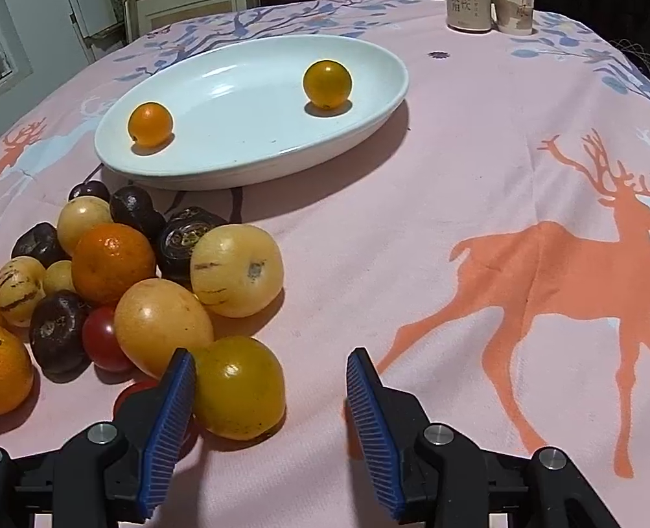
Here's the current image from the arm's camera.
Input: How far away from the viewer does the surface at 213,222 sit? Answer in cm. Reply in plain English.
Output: Looking through the camera, the surface at 213,222 is about 20.1 cm away.
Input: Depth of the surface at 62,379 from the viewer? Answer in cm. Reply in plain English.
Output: From the viewpoint of this photo, the surface at 62,379 is 16.0 cm away.
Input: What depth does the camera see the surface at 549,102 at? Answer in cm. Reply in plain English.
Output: In camera coordinates, the surface at 549,102 has a depth of 29.2 cm.
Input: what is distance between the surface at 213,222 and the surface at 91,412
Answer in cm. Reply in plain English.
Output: The distance of the surface at 213,222 from the surface at 91,412 is about 11.3 cm.
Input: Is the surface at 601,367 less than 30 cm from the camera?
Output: yep
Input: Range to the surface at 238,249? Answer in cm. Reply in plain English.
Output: The distance from the camera to the surface at 238,249 is 16.3 cm.
